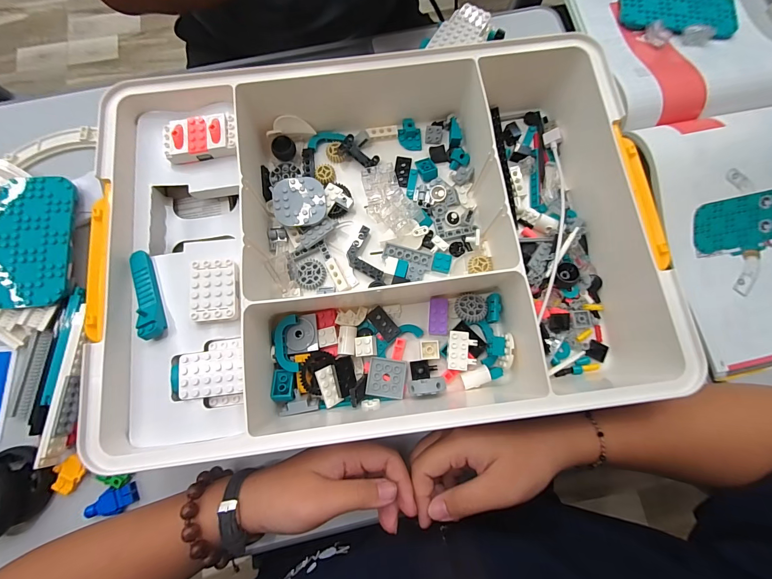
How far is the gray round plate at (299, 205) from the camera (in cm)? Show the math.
Endpoints: (271, 202), (326, 202)
Actual size ~ 5.1 cm
Size in the image = 326 - 271 = 55 px
Focal length ~ 330 px
Distance = focal length * actual size / size in the image = 330 * 5.1 / 55 = 30.6 cm
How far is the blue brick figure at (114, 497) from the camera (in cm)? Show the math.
Endpoints: (84, 510), (139, 495)
Actual size ~ 4.7 cm
Size in the image = sqrt((139 - 84)**2 + (510 - 495)**2) = 57 px
Distance = focal length * actual size / size in the image = 330 * 4.7 / 57 = 27.2 cm
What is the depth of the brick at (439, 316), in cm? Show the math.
Endpoints: (438, 297), (437, 335)
Actual size ~ 3.5 cm
Size in the image = sqrt((438 - 437)**2 + (335 - 297)**2) = 38 px
Distance = focal length * actual size / size in the image = 330 * 3.5 / 38 = 30.4 cm
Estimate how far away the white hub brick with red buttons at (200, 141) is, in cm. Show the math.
Endpoints: (163, 143), (236, 133)
Actual size ~ 6.3 cm
Size in the image = sqrt((236 - 163)**2 + (143 - 133)**2) = 74 px
Distance = focal length * actual size / size in the image = 330 * 6.3 / 74 = 28.1 cm
